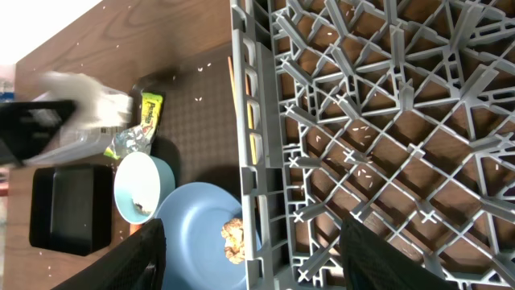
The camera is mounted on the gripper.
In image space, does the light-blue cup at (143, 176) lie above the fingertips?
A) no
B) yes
B) yes
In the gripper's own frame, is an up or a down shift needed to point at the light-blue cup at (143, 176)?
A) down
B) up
A) down
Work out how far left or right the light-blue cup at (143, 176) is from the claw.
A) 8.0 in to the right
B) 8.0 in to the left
B) 8.0 in to the left
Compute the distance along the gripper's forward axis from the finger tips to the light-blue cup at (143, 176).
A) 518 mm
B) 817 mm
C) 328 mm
C) 328 mm
